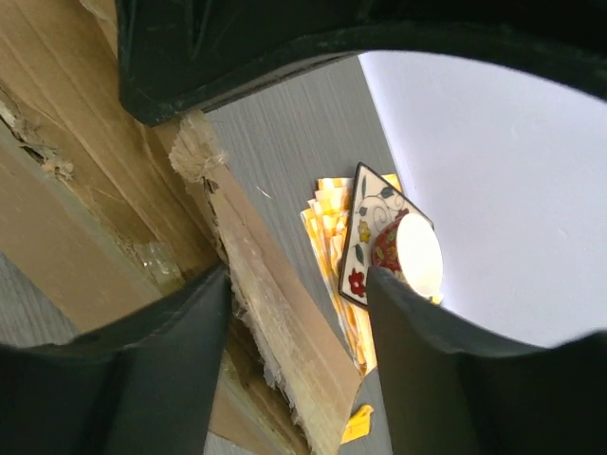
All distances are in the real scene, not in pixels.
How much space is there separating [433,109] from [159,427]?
671 mm

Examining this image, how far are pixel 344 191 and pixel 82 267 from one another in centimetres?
41.9

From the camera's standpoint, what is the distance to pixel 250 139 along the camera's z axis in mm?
448

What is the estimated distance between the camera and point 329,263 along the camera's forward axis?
480 mm

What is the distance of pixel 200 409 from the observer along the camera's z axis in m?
0.094

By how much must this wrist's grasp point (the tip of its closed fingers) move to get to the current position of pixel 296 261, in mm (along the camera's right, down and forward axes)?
(-8, 24, 306)

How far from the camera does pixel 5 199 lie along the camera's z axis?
0.137 m

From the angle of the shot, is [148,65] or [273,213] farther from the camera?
[273,213]

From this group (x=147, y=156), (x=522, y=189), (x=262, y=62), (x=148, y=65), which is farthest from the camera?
(x=522, y=189)

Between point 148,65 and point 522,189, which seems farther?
point 522,189

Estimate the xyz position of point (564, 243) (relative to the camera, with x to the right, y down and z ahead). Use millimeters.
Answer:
(397, 24, 562)

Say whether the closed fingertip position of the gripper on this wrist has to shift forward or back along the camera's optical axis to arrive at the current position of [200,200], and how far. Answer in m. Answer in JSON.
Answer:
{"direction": "back", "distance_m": 0.023}

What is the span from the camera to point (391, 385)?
95 millimetres

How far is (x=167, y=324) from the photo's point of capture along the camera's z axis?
0.271ft

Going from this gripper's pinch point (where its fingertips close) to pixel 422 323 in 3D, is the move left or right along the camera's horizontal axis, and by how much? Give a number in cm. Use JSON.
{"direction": "right", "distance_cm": 3.0}

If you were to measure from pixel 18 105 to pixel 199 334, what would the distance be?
91mm

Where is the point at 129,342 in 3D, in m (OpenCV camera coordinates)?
(-0.033, 0.022, 0.069)

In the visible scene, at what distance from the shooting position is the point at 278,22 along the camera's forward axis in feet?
0.229

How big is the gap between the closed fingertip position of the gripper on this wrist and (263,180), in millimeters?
311

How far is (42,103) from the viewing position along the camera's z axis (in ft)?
0.376

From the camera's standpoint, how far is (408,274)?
0.474 metres

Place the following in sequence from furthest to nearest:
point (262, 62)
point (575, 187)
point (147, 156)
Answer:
point (575, 187) → point (147, 156) → point (262, 62)

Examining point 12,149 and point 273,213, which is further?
point 273,213

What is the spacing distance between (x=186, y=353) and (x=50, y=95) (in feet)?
0.308

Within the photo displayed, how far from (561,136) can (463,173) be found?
0.149 meters

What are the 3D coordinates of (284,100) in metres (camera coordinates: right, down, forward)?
(-0.028, -0.173, 0.505)

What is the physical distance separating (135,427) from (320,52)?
2.86 inches
